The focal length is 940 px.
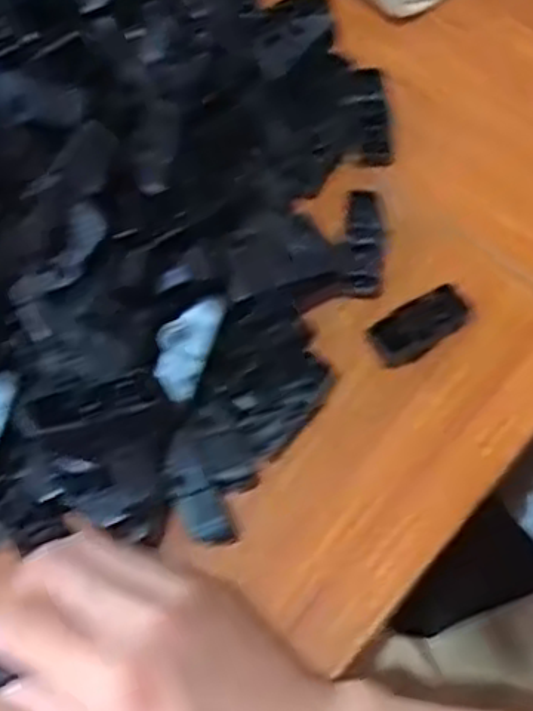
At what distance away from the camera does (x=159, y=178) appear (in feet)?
1.238

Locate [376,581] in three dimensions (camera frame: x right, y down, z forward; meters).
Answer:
(0.042, 0.086, 0.355)

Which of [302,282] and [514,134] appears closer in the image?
[302,282]

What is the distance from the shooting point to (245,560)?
1.175 feet

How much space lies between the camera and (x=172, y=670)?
284 millimetres

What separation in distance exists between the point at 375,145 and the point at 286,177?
0.050m

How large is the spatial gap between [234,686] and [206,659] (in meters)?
0.012

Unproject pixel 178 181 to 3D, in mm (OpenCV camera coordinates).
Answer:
(-37, -74, 399)

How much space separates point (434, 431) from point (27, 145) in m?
0.195

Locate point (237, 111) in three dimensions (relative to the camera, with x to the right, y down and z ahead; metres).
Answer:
(-0.013, -0.109, 0.420)

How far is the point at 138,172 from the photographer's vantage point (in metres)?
0.377

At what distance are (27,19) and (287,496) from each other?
0.222 meters

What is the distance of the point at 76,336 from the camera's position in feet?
1.125

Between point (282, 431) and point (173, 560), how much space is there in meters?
0.065

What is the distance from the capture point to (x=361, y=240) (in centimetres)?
40.2

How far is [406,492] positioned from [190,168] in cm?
16.4

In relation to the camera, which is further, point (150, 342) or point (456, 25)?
point (456, 25)

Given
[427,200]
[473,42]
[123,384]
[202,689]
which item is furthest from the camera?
[473,42]

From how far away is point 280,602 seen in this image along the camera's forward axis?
350 mm

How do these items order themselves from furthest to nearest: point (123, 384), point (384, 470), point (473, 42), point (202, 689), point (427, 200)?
point (473, 42) > point (427, 200) > point (384, 470) > point (123, 384) > point (202, 689)

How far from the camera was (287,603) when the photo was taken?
34.9cm

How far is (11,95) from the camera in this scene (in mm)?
361

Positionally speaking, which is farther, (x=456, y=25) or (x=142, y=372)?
(x=456, y=25)
